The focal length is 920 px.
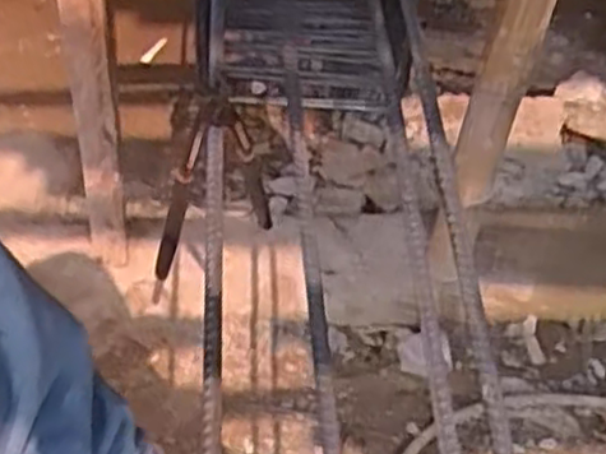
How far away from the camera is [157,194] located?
188.6 cm

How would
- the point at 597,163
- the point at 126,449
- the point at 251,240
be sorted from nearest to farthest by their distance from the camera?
the point at 126,449 < the point at 251,240 < the point at 597,163

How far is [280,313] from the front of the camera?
1.706 metres

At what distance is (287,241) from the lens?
1797 mm

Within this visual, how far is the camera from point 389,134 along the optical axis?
1953mm

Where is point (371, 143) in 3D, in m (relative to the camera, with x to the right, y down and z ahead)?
(0.140, -0.173, 1.962)

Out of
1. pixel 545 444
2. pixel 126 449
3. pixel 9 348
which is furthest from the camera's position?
pixel 545 444

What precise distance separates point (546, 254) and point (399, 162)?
1.136 feet

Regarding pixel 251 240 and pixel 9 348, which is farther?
pixel 251 240

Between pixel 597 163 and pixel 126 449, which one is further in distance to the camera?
pixel 597 163

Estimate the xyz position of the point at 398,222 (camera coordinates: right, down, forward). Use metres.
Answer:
(0.184, -0.007, 1.836)

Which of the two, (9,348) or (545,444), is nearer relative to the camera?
(9,348)

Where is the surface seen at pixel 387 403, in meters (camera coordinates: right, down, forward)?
(0.146, 0.309, 1.617)

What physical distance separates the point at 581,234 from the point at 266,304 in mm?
622

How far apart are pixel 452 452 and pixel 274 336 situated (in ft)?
3.740

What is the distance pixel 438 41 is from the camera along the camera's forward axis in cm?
220.7

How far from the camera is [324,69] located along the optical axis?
42.04 inches

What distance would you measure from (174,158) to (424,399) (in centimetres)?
73.5

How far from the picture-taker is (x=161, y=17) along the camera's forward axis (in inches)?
90.10

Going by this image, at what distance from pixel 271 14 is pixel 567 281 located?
90.3cm

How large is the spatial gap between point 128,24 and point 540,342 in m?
1.256

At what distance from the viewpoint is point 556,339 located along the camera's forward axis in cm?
170.7

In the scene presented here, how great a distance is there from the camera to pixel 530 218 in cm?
187.1
